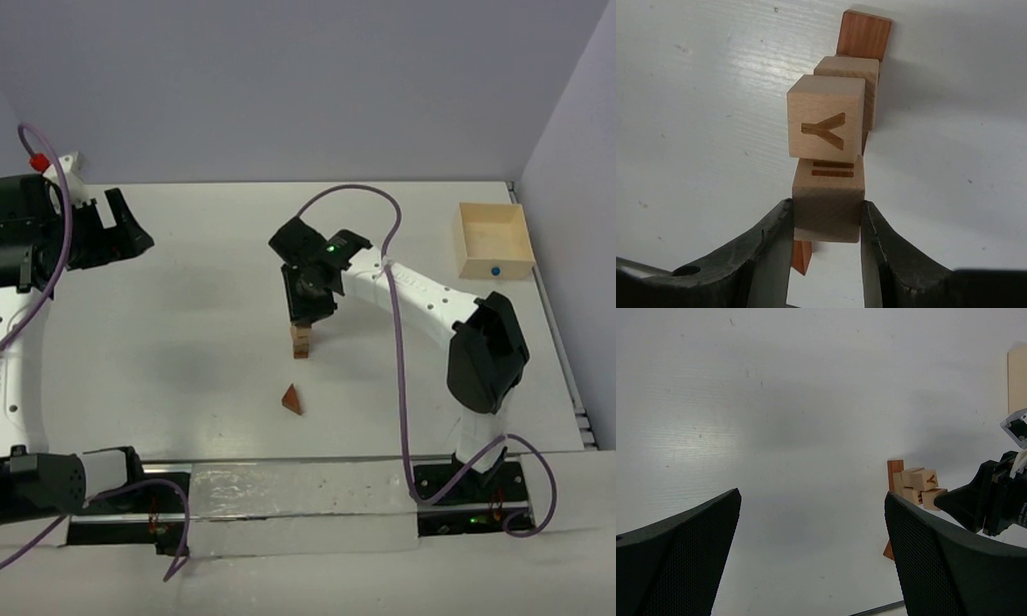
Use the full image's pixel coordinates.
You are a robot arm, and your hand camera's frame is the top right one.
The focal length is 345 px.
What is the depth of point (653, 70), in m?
0.26
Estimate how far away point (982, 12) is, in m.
0.21
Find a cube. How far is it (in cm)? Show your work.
Pixel: (826, 208)
Opposite edges: (828, 167), (828, 242)
Size in the image = 242 - 167 = 75 px
True size ≈ 3.3 cm
Depth = focal length * true size / size in the image = 345 * 3.3 / 75 = 15.2 cm
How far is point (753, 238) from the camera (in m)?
0.10
